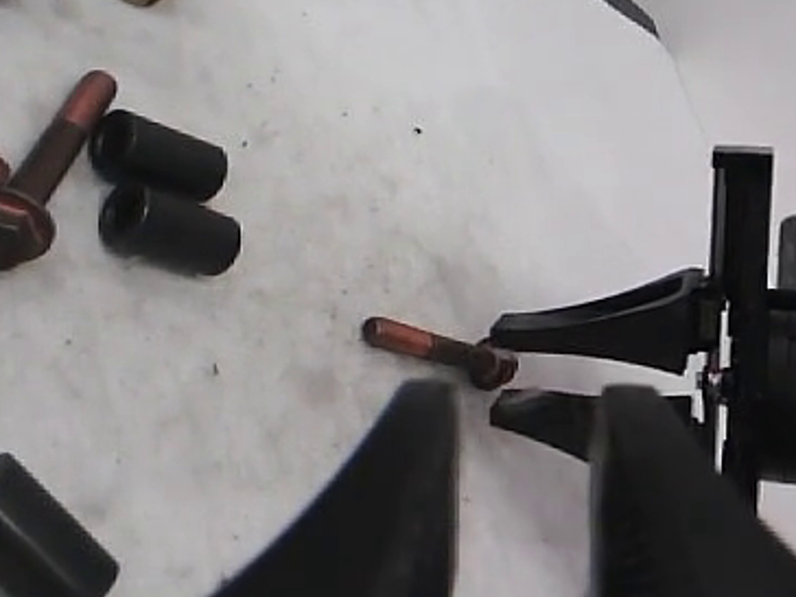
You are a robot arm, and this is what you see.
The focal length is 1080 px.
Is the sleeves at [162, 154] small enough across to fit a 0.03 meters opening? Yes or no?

Yes.

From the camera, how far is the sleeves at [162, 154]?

29.0 centimeters.

